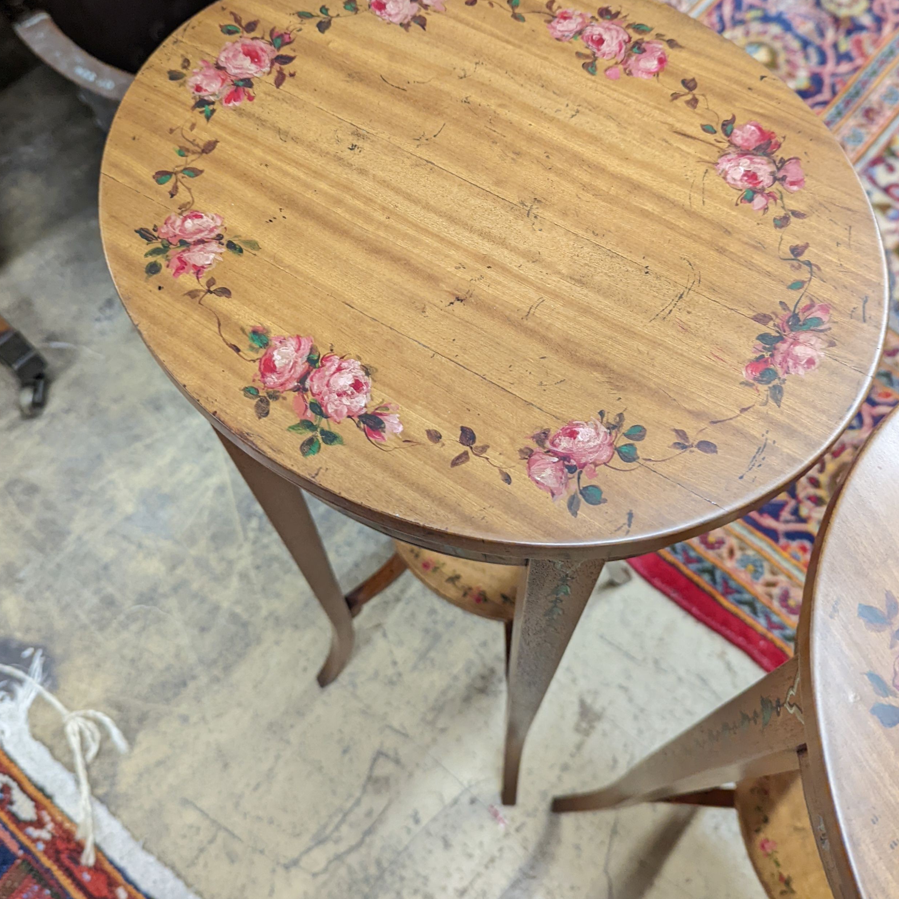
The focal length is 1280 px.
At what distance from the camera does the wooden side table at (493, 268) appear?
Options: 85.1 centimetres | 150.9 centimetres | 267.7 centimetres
85.1 centimetres
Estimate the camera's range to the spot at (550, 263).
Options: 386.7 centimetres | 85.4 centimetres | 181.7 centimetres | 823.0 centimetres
85.4 centimetres
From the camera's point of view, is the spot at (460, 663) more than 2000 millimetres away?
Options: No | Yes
No
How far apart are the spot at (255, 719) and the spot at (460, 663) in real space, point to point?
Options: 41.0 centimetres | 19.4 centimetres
19.4 centimetres
